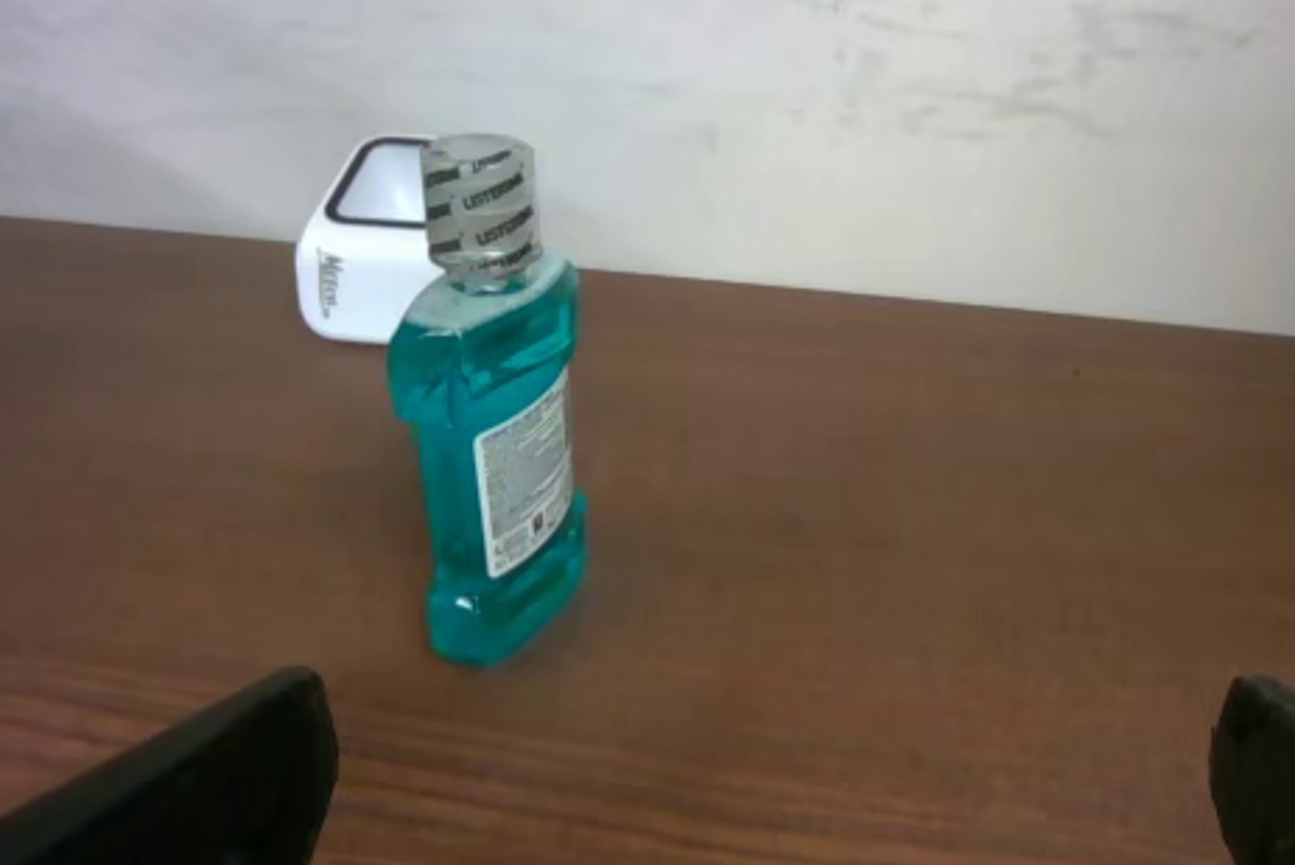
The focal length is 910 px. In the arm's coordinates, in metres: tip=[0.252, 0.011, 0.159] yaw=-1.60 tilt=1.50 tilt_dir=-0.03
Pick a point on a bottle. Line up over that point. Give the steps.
Bottle: pixel (488, 331)
Where the gripper would land: below the image
Offset right in the image ~ -0.081 m
Offset up in the image ~ 0.171 m
Image right, in the arm's axes = (cos(yaw), sin(yaw)) = (cos(-1.60), sin(-1.60)) = (-0.029, -1.000)
Image up, in the arm's axes = (-sin(yaw), cos(yaw)) = (1.000, -0.029)
Move = offset right * image right + offset up * image up = -0.081 * (-0.029, -1.000) + 0.171 * (1.000, -0.029) = (0.173, 0.076) m
New position = tip + move = (0.252, 0.011) + (0.173, 0.076) = (0.425, 0.087) m
Length of the move = sqrt(0.173**2 + 0.076**2) = 0.189 m
Lined up before moving (within 0.02 m)? 0.189 >= 0.02, so no
